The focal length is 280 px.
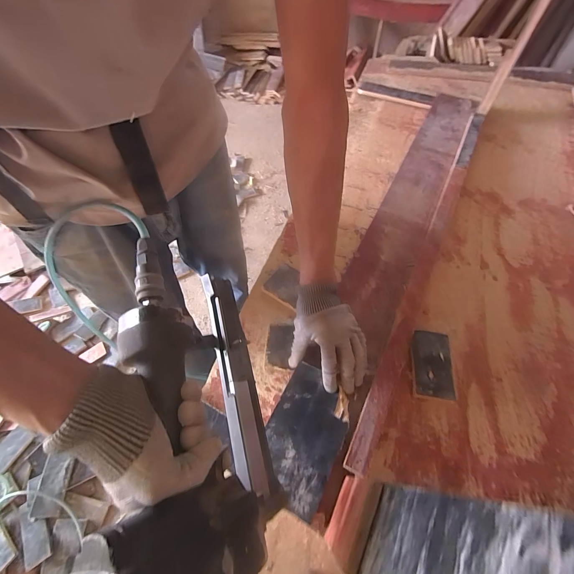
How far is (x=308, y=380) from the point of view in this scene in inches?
17.63

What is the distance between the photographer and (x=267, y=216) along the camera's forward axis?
1.548 meters

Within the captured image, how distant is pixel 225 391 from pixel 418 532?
23.5 centimetres

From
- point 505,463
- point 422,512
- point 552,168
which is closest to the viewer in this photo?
point 422,512

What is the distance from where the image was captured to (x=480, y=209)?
2.214 ft

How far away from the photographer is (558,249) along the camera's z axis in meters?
0.598

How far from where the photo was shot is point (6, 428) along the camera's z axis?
98.6 centimetres

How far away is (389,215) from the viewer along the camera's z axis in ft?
2.115

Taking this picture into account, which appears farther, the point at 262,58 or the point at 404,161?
the point at 262,58

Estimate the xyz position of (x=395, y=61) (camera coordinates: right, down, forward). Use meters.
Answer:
(0.401, -0.835, 1.055)

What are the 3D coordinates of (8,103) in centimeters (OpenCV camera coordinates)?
(-17.9, -11.8, 18.3)

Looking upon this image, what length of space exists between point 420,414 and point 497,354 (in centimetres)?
18.2

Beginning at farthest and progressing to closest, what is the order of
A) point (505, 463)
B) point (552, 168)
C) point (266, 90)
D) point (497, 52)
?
point (266, 90)
point (497, 52)
point (552, 168)
point (505, 463)

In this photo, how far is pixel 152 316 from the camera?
0.865ft

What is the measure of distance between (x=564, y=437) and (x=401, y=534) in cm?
41.9

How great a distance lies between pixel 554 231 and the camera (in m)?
0.618

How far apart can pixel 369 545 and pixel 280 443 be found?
7.38 inches

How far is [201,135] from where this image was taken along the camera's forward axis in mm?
391

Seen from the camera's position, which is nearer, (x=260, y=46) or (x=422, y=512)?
(x=422, y=512)

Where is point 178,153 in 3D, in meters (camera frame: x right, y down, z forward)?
(-0.142, -0.175, 0.373)

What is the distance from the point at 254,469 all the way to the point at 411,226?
0.545 metres

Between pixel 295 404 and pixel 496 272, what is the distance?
1.584 ft

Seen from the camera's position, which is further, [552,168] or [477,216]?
[552,168]
